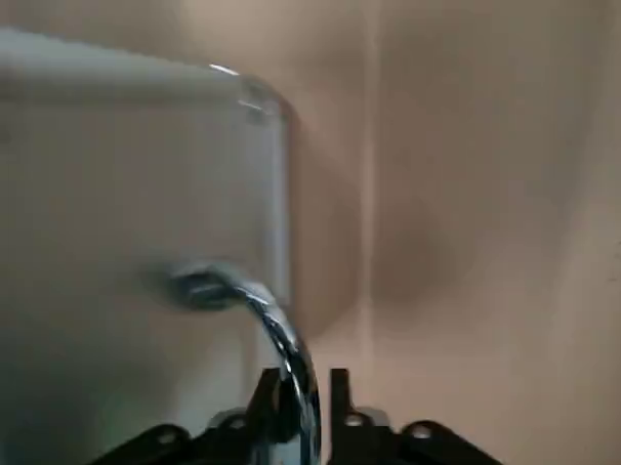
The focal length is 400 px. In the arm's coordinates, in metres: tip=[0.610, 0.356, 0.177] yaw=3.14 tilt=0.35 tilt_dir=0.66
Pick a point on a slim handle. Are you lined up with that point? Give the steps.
Slim handle: pixel (206, 286)
Spot straight below the gripper: (313, 374)
Offset right in the image ≈ -0.092 m
Offset up in the image ≈ 0.000 m
Image right, in the arm's axes = (cos(yaw), sin(yaw)) = (cos(3.14), sin(3.14)) = (-1.000, 0.002)
Image up, in the arm's axes = (-sin(yaw), cos(yaw)) = (-0.002, -1.000)
Move = offset right × image right + offset up × image up = -0.092 × (-1.000, 0.002) + 0.000 × (-0.002, -1.000) = (0.092, 0.000) m
Goal = tip + move = (0.610, 0.356) + (0.092, 0.000) = (0.702, 0.356) m
Distance to move = √(0.092² + 0.000²) = 0.092 m
Lined up (within 0.02 m)? 0.092 ≥ 0.02, so no
